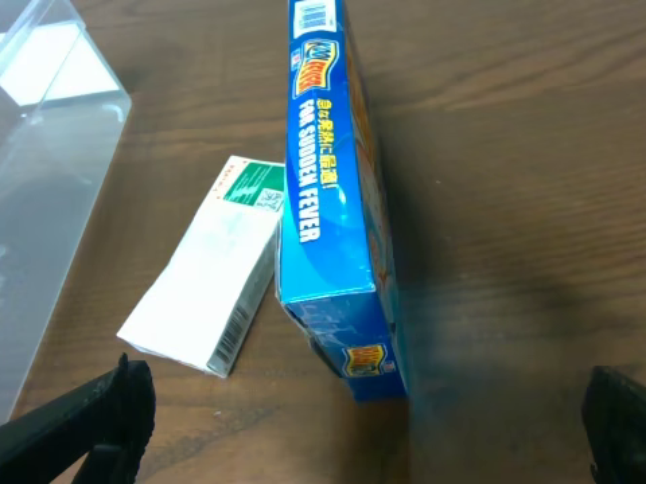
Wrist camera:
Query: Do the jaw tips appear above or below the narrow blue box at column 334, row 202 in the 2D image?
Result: In the 2D image, the jaw tips are below the narrow blue box at column 334, row 202.
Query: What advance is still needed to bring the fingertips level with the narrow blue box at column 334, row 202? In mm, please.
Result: The narrow blue box at column 334, row 202 is 51 mm ahead.
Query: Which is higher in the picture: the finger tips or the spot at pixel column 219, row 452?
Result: The finger tips are higher in the picture.
